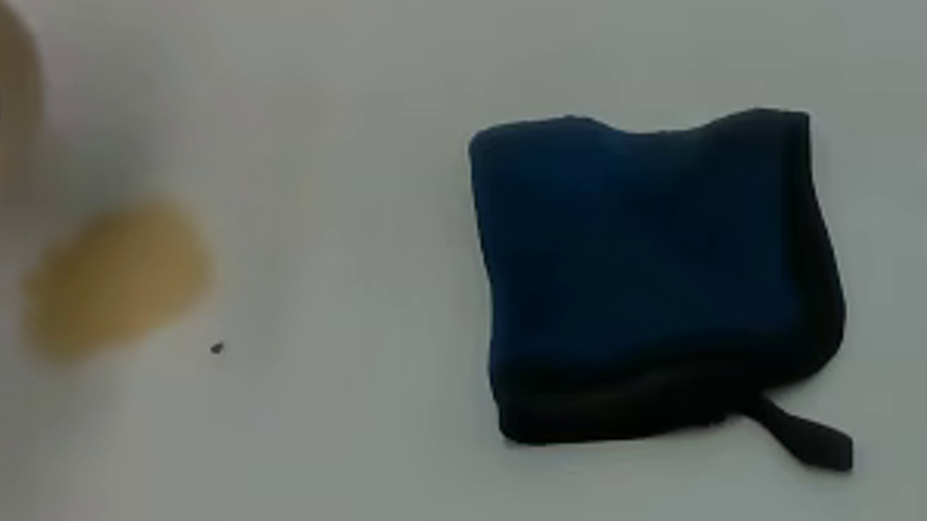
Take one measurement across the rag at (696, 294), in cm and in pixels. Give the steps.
Real span ≈ 10.6 cm
Edge pixels: (490, 307), (840, 286)
Span in the image = sqrt((840 - 490)^2 + (307 - 286)^2) = 351 px
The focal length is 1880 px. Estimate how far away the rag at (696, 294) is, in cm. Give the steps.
Depth = focal length * real span / span in the image = 1880 * 10.6 / 351 = 56.8 cm
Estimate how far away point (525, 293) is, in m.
0.573
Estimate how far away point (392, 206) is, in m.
0.616
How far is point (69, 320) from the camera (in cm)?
59.7
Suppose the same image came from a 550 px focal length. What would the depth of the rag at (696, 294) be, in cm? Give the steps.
Depth = focal length * real span / span in the image = 550 * 10.6 / 351 = 16.6 cm
